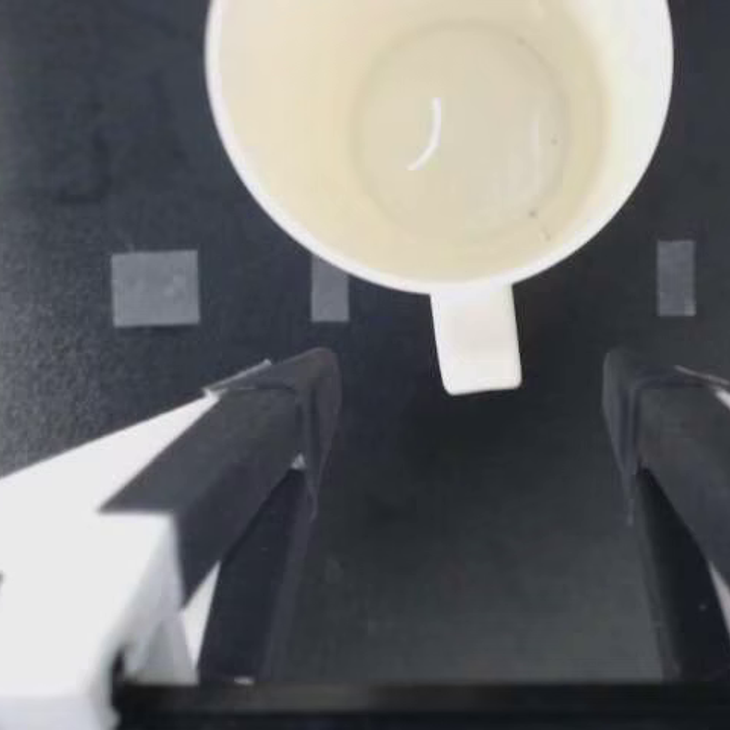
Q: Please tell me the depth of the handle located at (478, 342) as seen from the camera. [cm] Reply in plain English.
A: The camera is separated from the handle located at (478, 342) by 17.5 centimeters.
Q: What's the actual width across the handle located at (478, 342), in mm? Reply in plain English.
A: The handle located at (478, 342) has a width of 15 millimeters.
